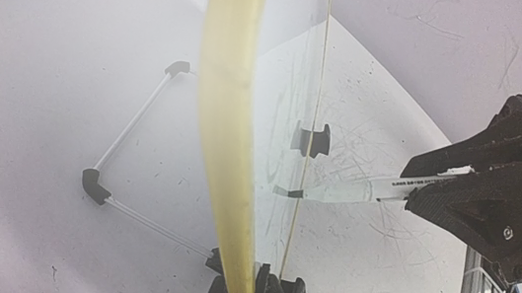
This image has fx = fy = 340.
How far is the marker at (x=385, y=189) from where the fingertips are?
About 7.1 cm.
